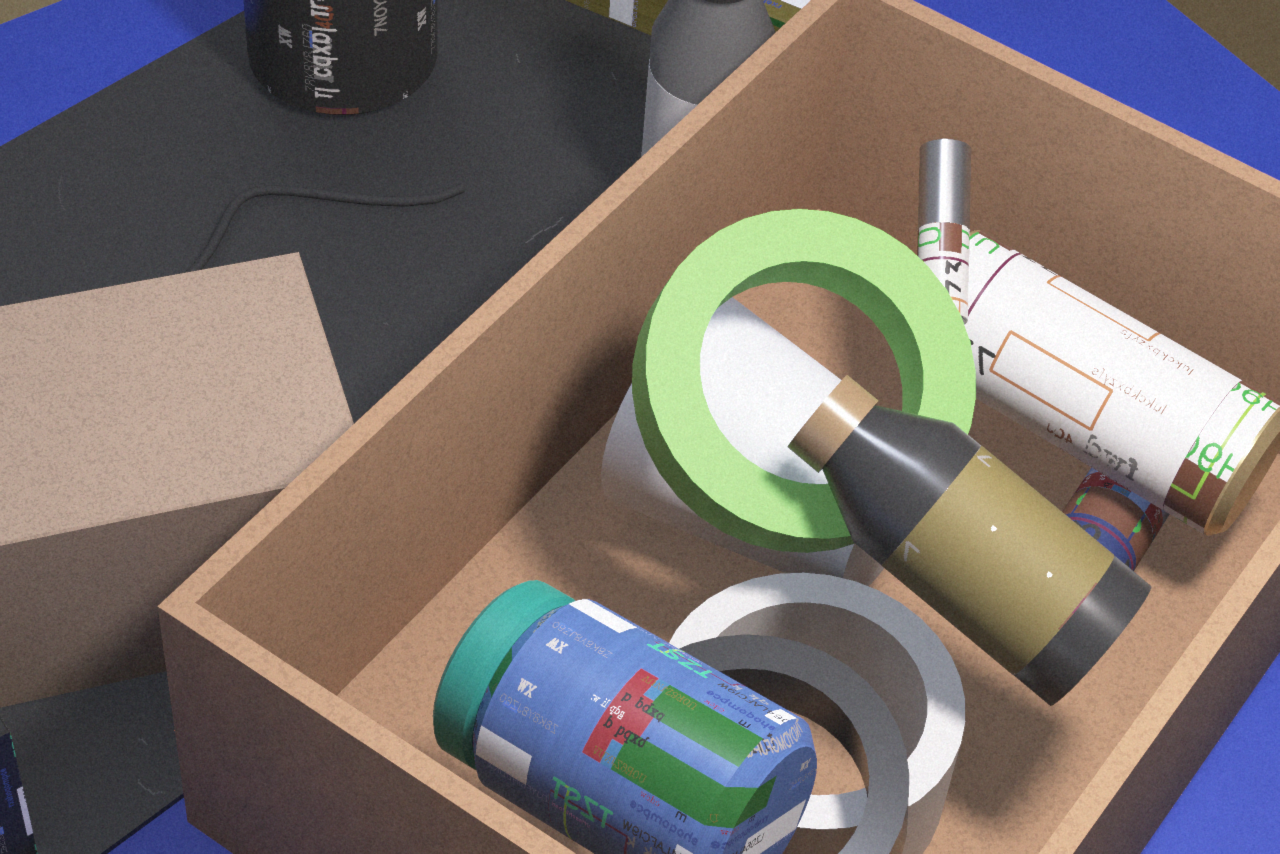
Q: Depth comparison between the spot at (1091,144) and the jar located at (619,732): which is farther?
1) the jar located at (619,732)
2) the spot at (1091,144)
A: 2)
Q: Based on this photo, what's the distance between the spot at (57,425) and the can located at (1115,391)?
1) 17 cm
2) 160 cm
3) 36 cm
4) 76 cm
A: 3)
Q: how far apart the bottle located at (971,539) and the spot at (87,121)
1) 69 cm
2) 104 cm
3) 46 cm
A: 3)
Q: Say the depth of the spot at (560,593).
1) 29 cm
2) 79 cm
3) 129 cm
4) 48 cm
A: 2)
Q: Need depth of the can located at (1115,391) from the camera.
1) 90 cm
2) 33 cm
3) 55 cm
A: 1)
Q: what is distance of the bottle located at (971,539) to the camera
1) 375 cm
2) 37 cm
3) 80 cm
4) 173 cm
A: 3)
Q: How far away does the spot at (94,134) sit from the point where this was shot?
1) 189 cm
2) 107 cm
3) 583 cm
4) 332 cm
A: 2)
Q: Which of the spot at (896,366) and the spot at (57,425) is the camera farther from?
1) the spot at (57,425)
2) the spot at (896,366)
A: 2)
